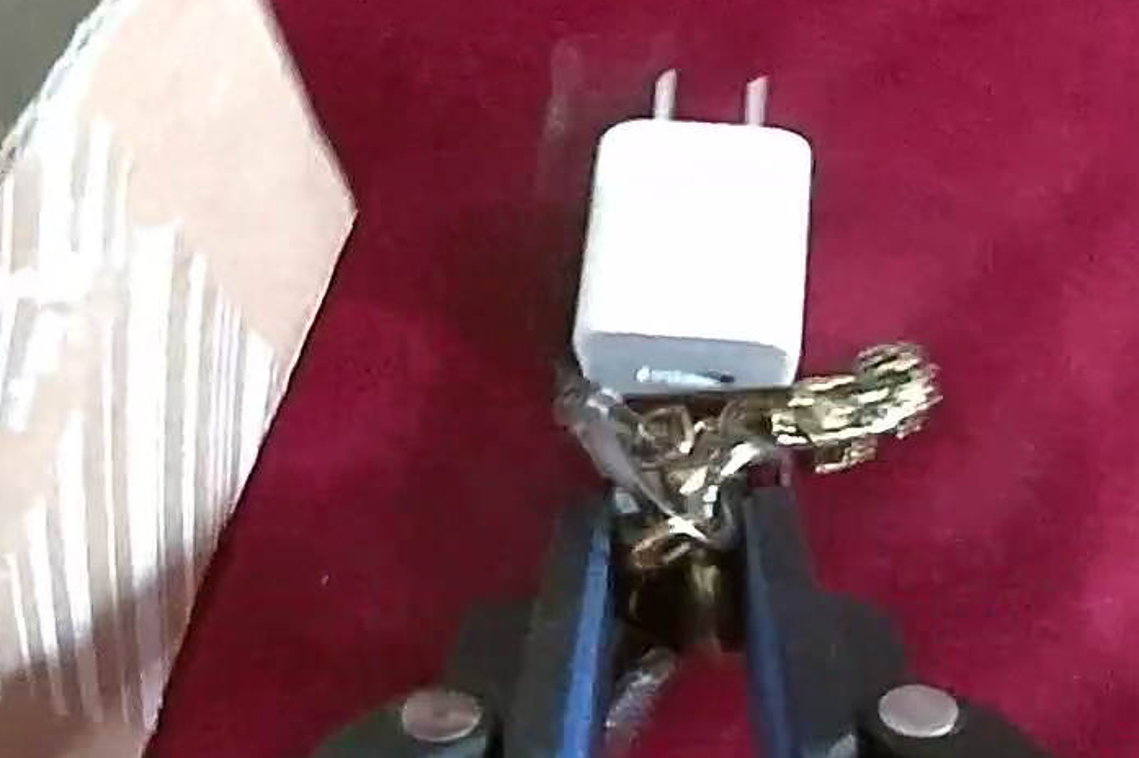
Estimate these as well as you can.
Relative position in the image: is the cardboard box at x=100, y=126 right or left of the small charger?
left

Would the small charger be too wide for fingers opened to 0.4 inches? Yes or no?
yes

